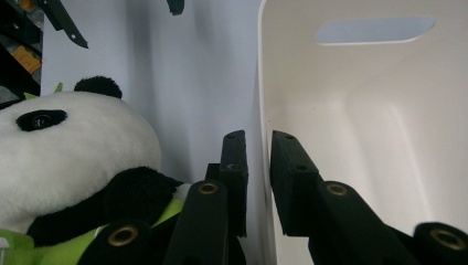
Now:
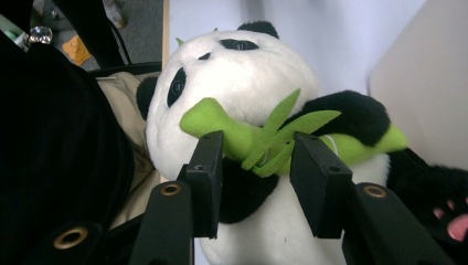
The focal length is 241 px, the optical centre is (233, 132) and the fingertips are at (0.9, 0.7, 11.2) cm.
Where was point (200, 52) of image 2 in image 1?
out of view
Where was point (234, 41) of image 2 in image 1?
[37, 115]
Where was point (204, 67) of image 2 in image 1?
out of view
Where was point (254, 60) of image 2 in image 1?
[33, 146]
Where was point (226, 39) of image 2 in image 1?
[33, 111]
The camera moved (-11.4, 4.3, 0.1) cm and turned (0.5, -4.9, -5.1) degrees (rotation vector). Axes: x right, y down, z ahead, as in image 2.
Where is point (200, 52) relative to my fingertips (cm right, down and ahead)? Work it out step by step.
In image 1: out of view, so can't triangulate
Depth by eye ≈ 14.9 cm
Right of the camera = (x - centre x) · depth / focal length = (200 - 233) · 14.9 / 241 = -2.0 cm
Down from the camera = (y - centre y) · depth / focal length = (52 - 132) · 14.9 / 241 = -4.9 cm
Offset = (right, down, depth) - fingertips = (-2.0, -4.9, 14.9) - (0.9, 0.7, 11.2) = (-2.9, -5.6, 3.7) cm
If I closed now, would that point be between the fingertips? no
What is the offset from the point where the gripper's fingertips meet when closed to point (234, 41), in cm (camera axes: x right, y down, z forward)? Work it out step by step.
In image 1: (37, 115)
Lens distortion: small
With the camera's turn undone = (37, 115) rotated by (-0.5, 4.9, 5.1) degrees = (71, 103)
Shift in x = 71 - 234 = -163 px
Pixels from centre = 71 - 233 = -162 px
Depth = (focal length · move right - pixels from centre · move ahead) / shift = (241 · (-11.4) - (-162) · 0.1) / (-163) = (-2747.4 - (-16.2)) / (-163) = -2731.2 / (-163) = 16.8 cm
Right of the camera = (x - centre x) · depth / focal length = (234 - 233) · 16.8 / 241 = 0.1 cm
Down from the camera = (y - centre y) · depth / focal length = (41 - 132) · 16.8 / 241 = -6.3 cm
Offset = (right, down, depth) - fingertips = (0.1, -6.3, 16.8) - (0.9, 0.7, 11.2) = (-0.8, -7.0, 5.6) cm
If I closed now, would that point be between the fingertips? no
